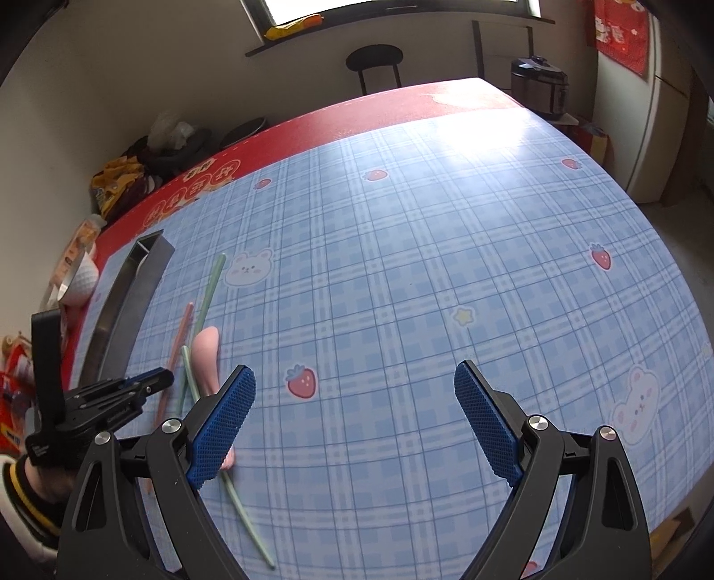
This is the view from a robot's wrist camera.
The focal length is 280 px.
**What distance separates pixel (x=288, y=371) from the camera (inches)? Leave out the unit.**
8.4

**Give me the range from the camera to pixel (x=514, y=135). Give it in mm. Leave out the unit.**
298

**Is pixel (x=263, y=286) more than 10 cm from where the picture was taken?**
yes

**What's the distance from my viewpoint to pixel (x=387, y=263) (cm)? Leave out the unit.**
24.2

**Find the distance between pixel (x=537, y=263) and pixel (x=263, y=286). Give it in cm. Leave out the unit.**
26.0

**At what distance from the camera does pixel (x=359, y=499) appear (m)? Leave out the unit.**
0.149

